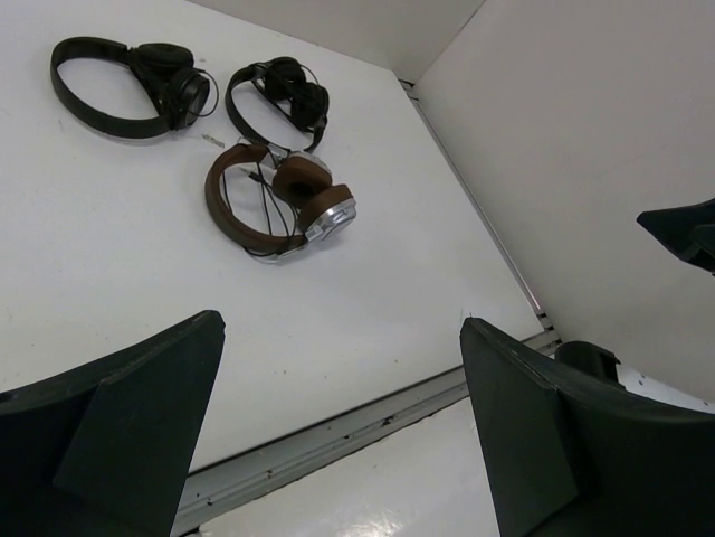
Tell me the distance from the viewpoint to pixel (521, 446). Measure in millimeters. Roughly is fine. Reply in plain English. The range from the camera to pixel (521, 446) is 95 millimetres.
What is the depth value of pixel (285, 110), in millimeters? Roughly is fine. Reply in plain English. The camera's distance to pixel (285, 110) comes out to 707 millimetres.
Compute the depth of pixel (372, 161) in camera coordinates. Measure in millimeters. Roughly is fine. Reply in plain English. Measured from the camera, pixel (372, 161) is 785 millimetres away.
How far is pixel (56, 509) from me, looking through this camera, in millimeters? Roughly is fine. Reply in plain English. The camera sees pixel (56, 509) at a depth of 72 millimetres.
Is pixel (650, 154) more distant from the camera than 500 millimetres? Yes.
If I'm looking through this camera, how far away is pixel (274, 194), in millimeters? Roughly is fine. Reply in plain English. The distance from the camera to pixel (274, 194) is 597 millimetres.
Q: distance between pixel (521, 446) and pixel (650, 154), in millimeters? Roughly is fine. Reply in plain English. A string stretched from pixel (521, 446) to pixel (650, 154) would measure 855 millimetres.
